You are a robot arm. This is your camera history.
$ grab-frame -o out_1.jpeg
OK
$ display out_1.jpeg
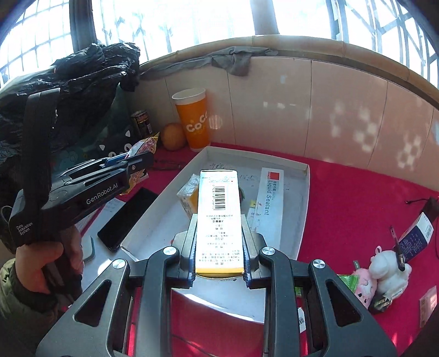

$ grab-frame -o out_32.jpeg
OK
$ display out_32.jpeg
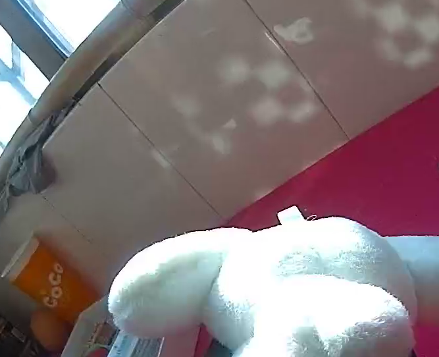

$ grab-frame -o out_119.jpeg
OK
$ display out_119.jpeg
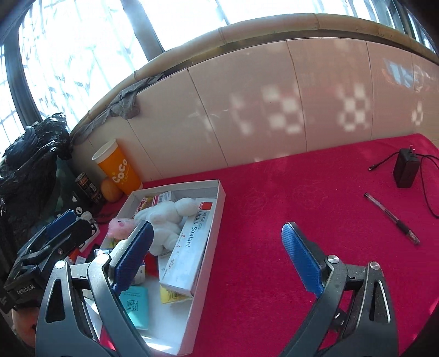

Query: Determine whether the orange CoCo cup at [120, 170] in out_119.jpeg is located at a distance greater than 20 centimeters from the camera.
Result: Yep.
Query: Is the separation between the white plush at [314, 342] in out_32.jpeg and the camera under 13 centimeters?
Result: Yep.
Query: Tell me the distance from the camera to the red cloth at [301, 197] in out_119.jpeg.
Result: 27.0 centimeters.
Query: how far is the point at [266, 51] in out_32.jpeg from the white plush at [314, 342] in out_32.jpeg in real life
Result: 40.6 centimeters.
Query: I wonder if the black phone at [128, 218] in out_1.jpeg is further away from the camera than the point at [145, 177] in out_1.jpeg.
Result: Nope.
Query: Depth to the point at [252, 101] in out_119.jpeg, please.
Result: 30.5 centimeters.
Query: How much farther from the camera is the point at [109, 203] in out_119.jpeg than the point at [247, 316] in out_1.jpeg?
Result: 31.9 centimeters.
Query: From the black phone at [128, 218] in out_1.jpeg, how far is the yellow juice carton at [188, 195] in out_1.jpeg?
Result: 17.1 centimeters.
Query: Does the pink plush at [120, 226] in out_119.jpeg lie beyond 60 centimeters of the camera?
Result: Nope.
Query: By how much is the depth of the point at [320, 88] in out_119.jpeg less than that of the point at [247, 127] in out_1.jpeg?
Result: 17.5 centimeters.
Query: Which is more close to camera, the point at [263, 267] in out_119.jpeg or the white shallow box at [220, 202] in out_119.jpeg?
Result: The point at [263, 267] in out_119.jpeg.
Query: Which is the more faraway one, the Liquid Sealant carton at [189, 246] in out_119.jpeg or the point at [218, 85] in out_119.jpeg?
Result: The point at [218, 85] in out_119.jpeg.
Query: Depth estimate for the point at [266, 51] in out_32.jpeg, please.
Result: 44.0 centimeters.
